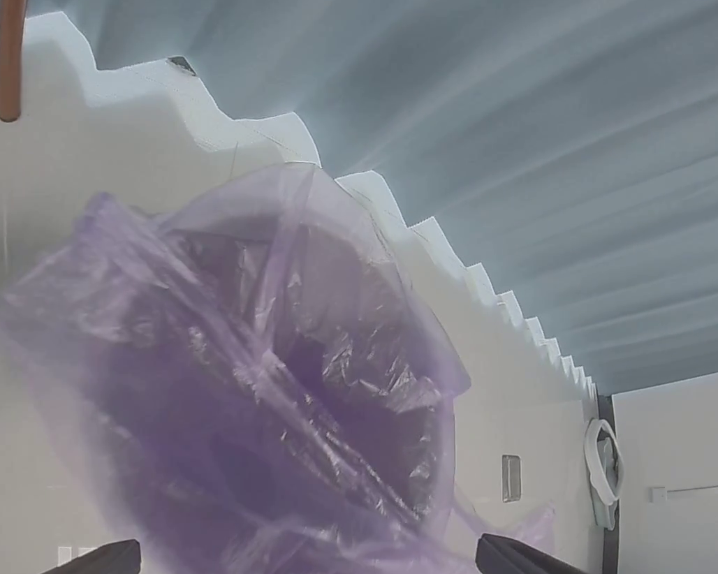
the depth at pixel (538, 181)?
=> 708 millimetres
depth from camera for pixel (505, 489)
=> 780 millimetres
Range to pixel (595, 431)?
=> 1533 millimetres
